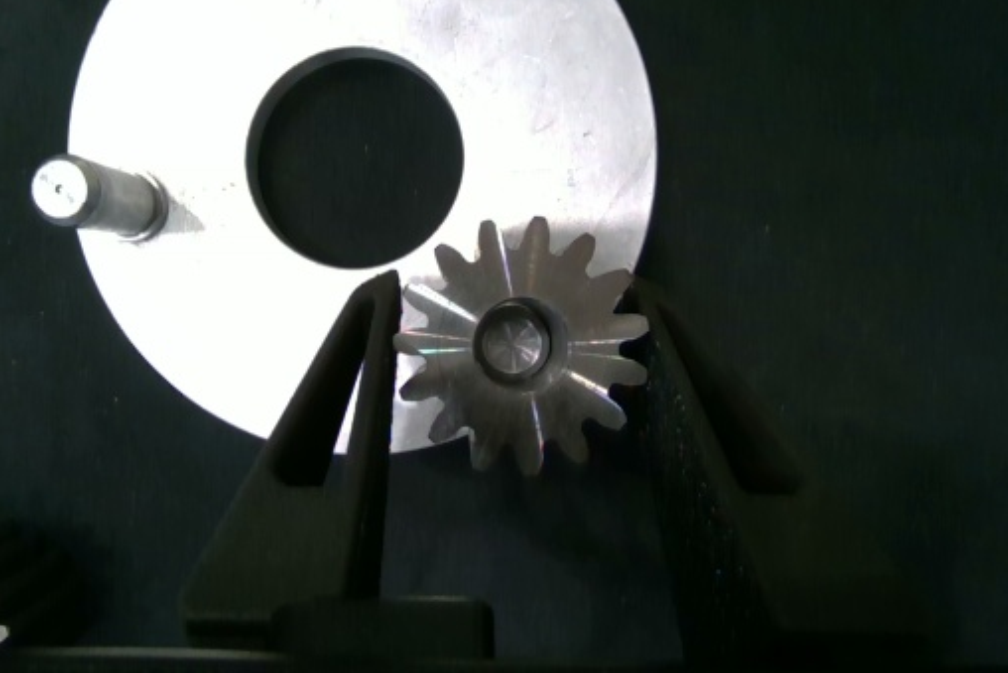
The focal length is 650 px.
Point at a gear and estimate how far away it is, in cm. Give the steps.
Pixel: (520, 338)
Opposite edges: (517, 457), (525, 229)
Span in the image = √((525 - 517)² + (457 - 229)²) = 228 px
Actual span ≈ 4.0 cm
Depth = focal length × actual span / span in the image = 650 × 4.0 / 228 = 11.4 cm
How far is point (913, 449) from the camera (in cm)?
15.3
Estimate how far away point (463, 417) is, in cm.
11.1
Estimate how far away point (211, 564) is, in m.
0.07
